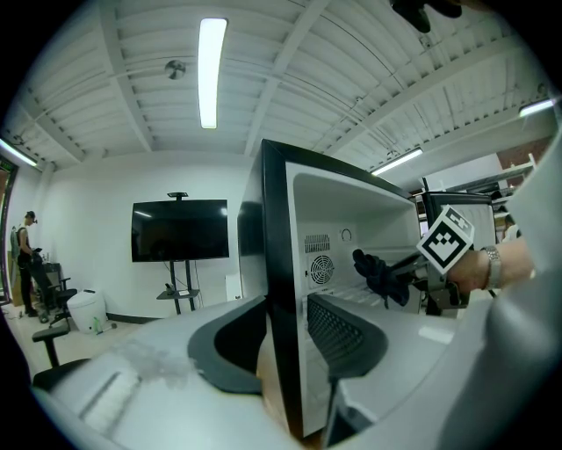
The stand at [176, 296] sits 3.7 feet from the camera.
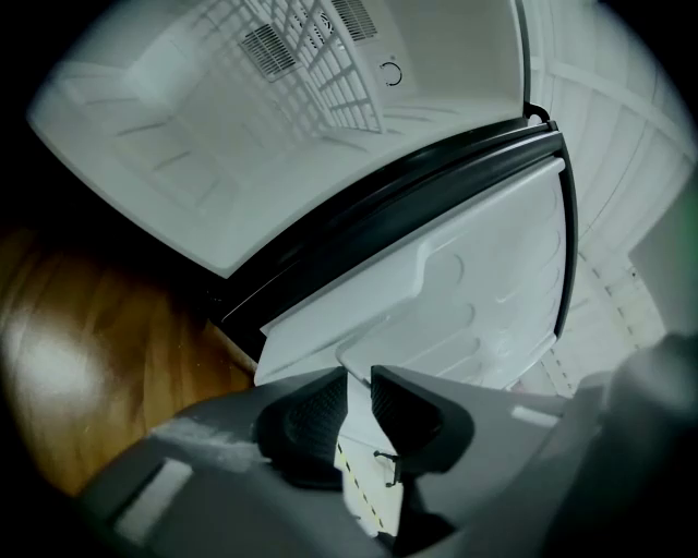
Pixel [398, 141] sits 0.4 feet from the camera.
